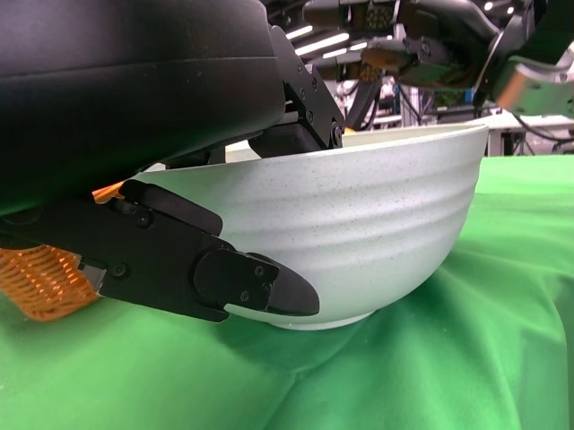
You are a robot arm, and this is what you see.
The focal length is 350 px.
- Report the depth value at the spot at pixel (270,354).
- Depth: 180 mm.
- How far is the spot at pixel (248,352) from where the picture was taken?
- Its depth is about 184 mm.
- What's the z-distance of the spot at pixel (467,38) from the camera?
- Estimated at 272 mm.
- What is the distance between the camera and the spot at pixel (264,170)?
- Estimated at 128 mm.
